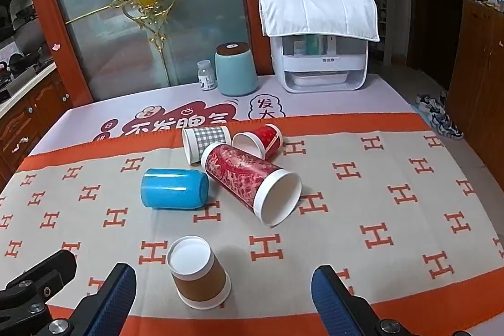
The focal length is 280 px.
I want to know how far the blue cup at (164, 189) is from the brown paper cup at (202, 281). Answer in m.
about 0.200 m
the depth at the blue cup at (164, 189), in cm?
about 47.5 cm
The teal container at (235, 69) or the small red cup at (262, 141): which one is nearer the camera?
the small red cup
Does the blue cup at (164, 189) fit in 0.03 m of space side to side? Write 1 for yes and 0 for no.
0
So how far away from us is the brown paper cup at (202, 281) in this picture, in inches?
about 13.1 in
